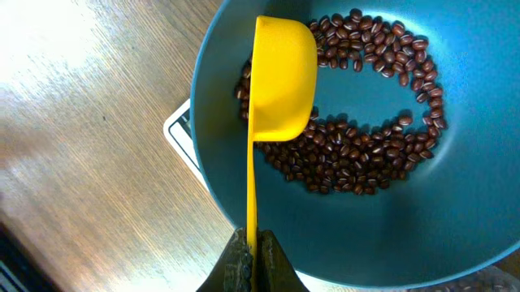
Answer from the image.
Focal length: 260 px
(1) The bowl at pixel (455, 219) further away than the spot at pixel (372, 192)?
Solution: nope
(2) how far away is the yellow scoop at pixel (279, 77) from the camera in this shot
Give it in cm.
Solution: 12.3 cm
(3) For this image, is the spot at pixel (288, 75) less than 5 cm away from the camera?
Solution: nope
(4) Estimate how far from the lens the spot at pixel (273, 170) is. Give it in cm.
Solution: 18.7 cm
